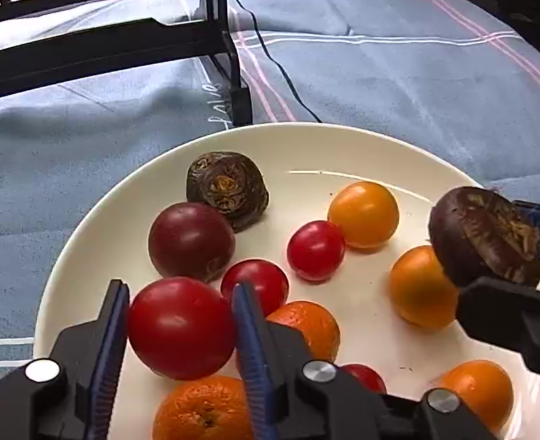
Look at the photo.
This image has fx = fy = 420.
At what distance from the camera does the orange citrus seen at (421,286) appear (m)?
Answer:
It's about 0.186 m away.
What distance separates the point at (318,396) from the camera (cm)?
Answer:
About 7.8 cm.
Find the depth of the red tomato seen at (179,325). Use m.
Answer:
It's 0.101 m away.
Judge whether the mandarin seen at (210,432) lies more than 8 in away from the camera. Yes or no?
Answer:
No.
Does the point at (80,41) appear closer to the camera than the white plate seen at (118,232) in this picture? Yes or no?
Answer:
No.
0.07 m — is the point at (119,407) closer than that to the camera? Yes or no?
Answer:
No.
